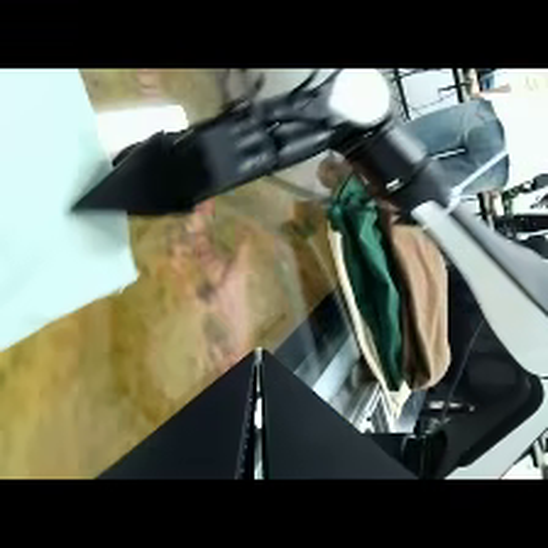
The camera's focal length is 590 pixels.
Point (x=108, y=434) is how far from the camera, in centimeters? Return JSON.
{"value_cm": 46.3}

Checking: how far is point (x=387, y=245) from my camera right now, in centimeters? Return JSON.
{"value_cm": 86.6}

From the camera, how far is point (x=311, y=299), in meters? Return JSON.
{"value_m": 0.825}

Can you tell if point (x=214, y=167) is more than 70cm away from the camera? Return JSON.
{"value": false}

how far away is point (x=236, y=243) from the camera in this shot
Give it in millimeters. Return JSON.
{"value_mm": 671}

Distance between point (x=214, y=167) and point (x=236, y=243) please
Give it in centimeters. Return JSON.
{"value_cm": 23.6}

